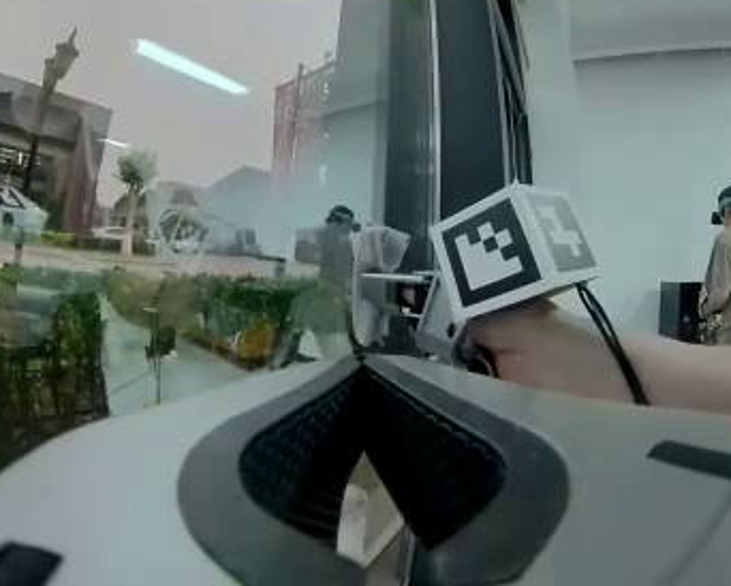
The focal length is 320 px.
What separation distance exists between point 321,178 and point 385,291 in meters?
0.32

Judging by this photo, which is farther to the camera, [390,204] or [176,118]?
[390,204]

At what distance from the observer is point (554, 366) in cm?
19.4

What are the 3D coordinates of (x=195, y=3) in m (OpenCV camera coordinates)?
(-0.250, -0.402, 0.305)

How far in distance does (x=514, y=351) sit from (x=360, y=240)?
0.17m

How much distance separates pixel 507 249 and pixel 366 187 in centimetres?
46.9

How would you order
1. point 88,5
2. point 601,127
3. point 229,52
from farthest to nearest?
point 601,127 → point 229,52 → point 88,5

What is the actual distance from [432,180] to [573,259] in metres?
0.43

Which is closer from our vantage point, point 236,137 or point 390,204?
point 236,137

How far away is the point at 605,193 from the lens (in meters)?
1.93

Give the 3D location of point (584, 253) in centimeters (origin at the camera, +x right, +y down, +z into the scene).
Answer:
(14.4, -1.9, 19.2)

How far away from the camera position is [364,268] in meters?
0.31

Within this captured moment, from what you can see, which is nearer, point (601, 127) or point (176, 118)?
point (176, 118)

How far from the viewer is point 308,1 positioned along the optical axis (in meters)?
0.45

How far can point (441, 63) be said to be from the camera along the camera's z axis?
52.7 cm

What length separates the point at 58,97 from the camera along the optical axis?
0.22 metres

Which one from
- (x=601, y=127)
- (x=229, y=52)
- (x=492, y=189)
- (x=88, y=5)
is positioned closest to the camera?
(x=88, y=5)

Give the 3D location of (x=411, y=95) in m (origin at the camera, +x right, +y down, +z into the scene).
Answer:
(0.099, -0.398, 0.571)

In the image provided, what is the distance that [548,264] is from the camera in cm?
17.0

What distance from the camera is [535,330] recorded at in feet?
0.65

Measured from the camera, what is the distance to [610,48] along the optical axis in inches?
62.31

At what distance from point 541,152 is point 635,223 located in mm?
1278

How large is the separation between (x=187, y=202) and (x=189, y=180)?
29 mm
